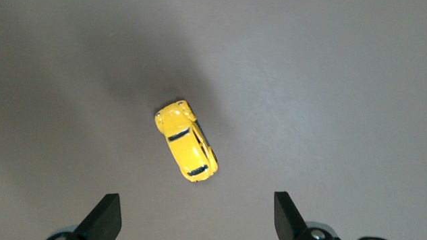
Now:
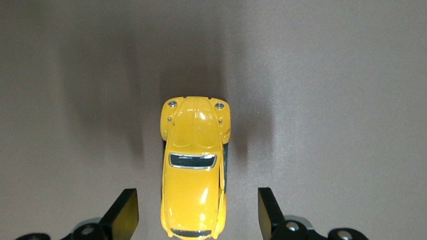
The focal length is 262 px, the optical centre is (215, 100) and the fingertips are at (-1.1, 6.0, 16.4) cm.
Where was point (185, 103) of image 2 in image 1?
[163, 111]
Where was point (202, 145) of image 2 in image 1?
[180, 126]
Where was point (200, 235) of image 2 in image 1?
[204, 169]
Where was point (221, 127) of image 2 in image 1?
[185, 112]
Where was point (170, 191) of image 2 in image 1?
[176, 154]
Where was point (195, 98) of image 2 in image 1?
[168, 105]
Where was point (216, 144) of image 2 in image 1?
[187, 121]
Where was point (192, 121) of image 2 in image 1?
[170, 116]
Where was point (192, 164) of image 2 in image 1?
[179, 136]
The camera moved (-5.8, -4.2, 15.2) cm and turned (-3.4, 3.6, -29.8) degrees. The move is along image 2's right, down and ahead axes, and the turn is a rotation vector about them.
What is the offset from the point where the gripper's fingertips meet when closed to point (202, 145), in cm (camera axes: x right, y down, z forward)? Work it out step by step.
Same point in image 1: (180, 126)
Lens distortion: small
Corrected for the turn = (180, 126) rotated by (3.4, -3.6, 29.8) degrees = (159, 86)
Parallax in y = 86 − 145 = -59 px
Pixels from centre = 86 − 100 = -14 px
Depth = (focal length × move down − pixels from centre × move ahead) / parallax = (262 × (-4.2) − (-14) × 15.2) / (-59) = (-1100.4 − (-212.8)) / (-59) = -887.6 / (-59) = 15.0 cm
Right of the camera = (x − centre x) × depth / focal length = (202 − 215) × 15.0 / 262 = -0.7 cm
Down from the camera = (y − centre y) × depth / focal length = (145 − 100) × 15.0 / 262 = 2.6 cm
From the fingertips = (right, down, depth) − fingertips = (-0.7, 2.6, 15.0) − (-1.1, 6.0, 16.4) = (0.4, -3.4, -1.4) cm
Between the fingers? no
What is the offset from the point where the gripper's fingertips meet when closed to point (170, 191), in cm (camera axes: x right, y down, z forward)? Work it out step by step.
Same point in image 1: (176, 154)
Lens distortion: small
Corrected for the turn = (176, 154) rotated by (3.4, -3.6, 29.8) degrees = (142, 109)
Parallax in y = 109 − 191 = -82 px
Pixels from centre = 109 − 100 = 9 px
Depth = (focal length × move down − pixels from centre × move ahead) / parallax = (262 × (-4.2) − 9 × 15.2) / (-82) = (-1100.4 − 136.8) / (-82) = -1237.2 / (-82) = 15.1 cm
Right of the camera = (x − centre x) × depth / focal length = (170 − 215) × 15.1 / 262 = -2.6 cm
Down from the camera = (y − centre y) × depth / focal length = (191 − 100) × 15.1 / 262 = 5.2 cm
From the fingertips = (right, down, depth) − fingertips = (-2.6, 5.2, 15.1) − (-1.1, 6.0, 16.4) = (-1.5, -0.8, -1.3) cm
Between the fingers? yes
